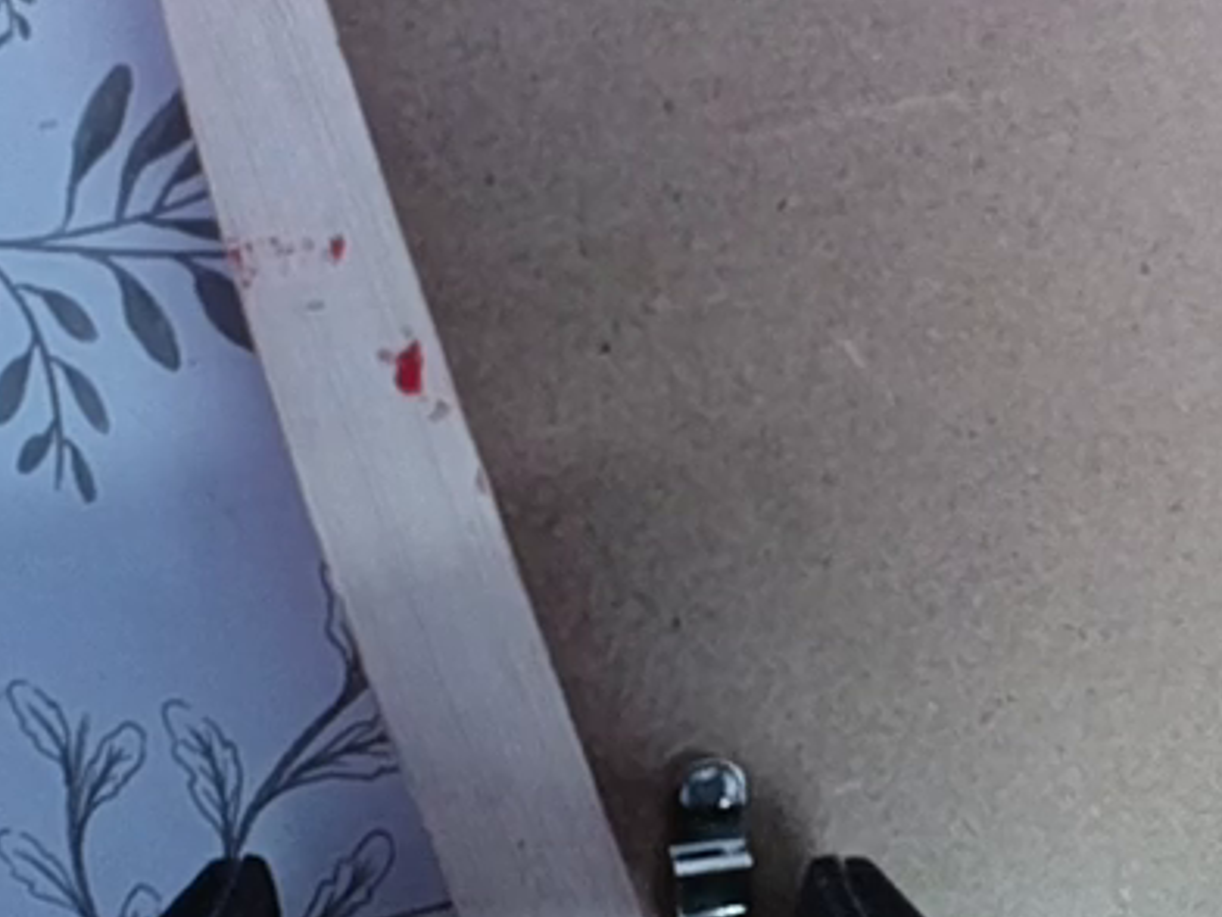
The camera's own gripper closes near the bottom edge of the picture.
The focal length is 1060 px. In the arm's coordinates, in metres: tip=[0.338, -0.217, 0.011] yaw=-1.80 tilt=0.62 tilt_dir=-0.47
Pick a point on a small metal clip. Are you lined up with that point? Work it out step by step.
Small metal clip: pixel (702, 868)
Going straight down, the gripper lands at: (540, 913)
Gap right in the picture ≈ 0.017 m
Gap up in the picture ≈ 0.003 m
Picture right, in the arm's axes = (cos(yaw), sin(yaw)) = (cos(-1.80), sin(-1.80)) = (-0.227, -0.974)
Picture up, in the arm's axes = (-sin(yaw), cos(yaw)) = (0.974, -0.227)
Move = gap right × picture right + gap up × picture up = 0.017 × (-0.227, -0.974) + 0.003 × (0.974, -0.227) = (-0.001, -0.017) m
Goal = tip + move = (0.338, -0.217) + (-0.001, -0.017) = (0.337, -0.234) m
Length of the move = √((-0.001)² + (-0.017)²) = 0.017 m
Lined up (within 0.02 m)? 0.017 < 0.02, so yes
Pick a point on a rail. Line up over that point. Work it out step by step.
Rail: pixel (344, 332)
Going straight down, the gripper lands at: (540, 913)
Gap right in the picture ≈ -0.019 m
Gap up in the picture ≈ 0.054 m
Picture right, in the arm's axes = (cos(yaw), sin(yaw)) = (cos(-1.80), sin(-1.80)) = (-0.227, -0.974)
Picture up, in the arm's axes = (-sin(yaw), cos(yaw)) = (0.974, -0.227)
Move = gap right × picture right + gap up × picture up = -0.019 × (-0.227, -0.974) + 0.054 × (0.974, -0.227) = (0.057, 0.006) m
Goal = tip + move = (0.338, -0.217) + (0.057, 0.006) = (0.395, -0.211) m
Length of the move = √(0.057² + 0.006²) = 0.057 m
Lined up already (within 0.02 m)? 0.057 ≥ 0.02, so no
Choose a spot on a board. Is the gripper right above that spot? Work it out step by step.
Board: pixel (952, 266)
Going straight down, the gripper lands at: (540, 913)
Gap right in the picture ≈ 0.047 m
Gap up in the picture ≈ 0.066 m
Picture right, in the arm's axes = (cos(yaw), sin(yaw)) = (cos(-1.80), sin(-1.80)) = (-0.227, -0.974)
Picture up, in the arm's axes = (-sin(yaw), cos(yaw)) = (0.974, -0.227)
Move = gap right × picture right + gap up × picture up = 0.047 × (-0.227, -0.974) + 0.066 × (0.974, -0.227) = (0.054, -0.061) m
Goal = tip + move = (0.338, -0.217) + (0.054, -0.061) = (0.392, -0.278) m
Length of the move = √(0.054² + (-0.061)²) = 0.081 m
Lined up (within 0.02 m)? 0.081 ≥ 0.02, so no
